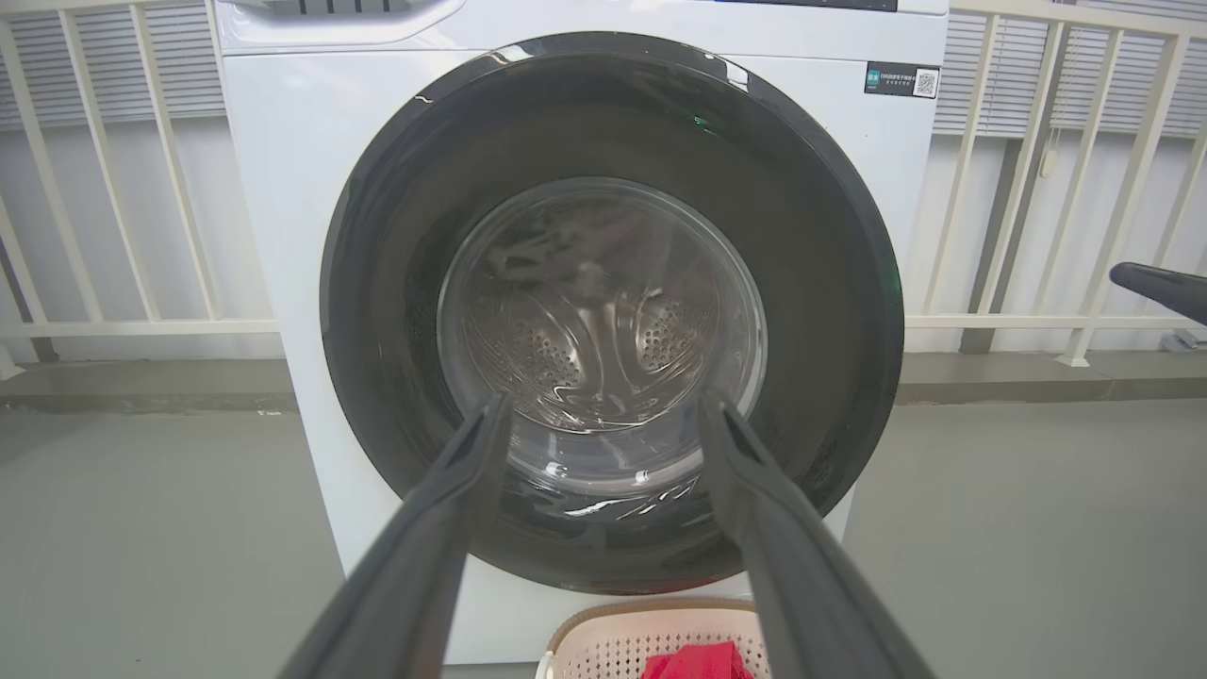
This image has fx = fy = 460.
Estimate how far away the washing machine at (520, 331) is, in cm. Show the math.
True span ≈ 54.1 cm
Edge pixels: (280, 331), (902, 331)
Span in the image = 902 - 280 = 622 px
Depth = focal length * true span / span in the image = 460 * 54.1 / 622 = 40.0 cm
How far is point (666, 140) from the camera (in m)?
0.355
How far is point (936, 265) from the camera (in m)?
1.343
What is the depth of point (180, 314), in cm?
118.9
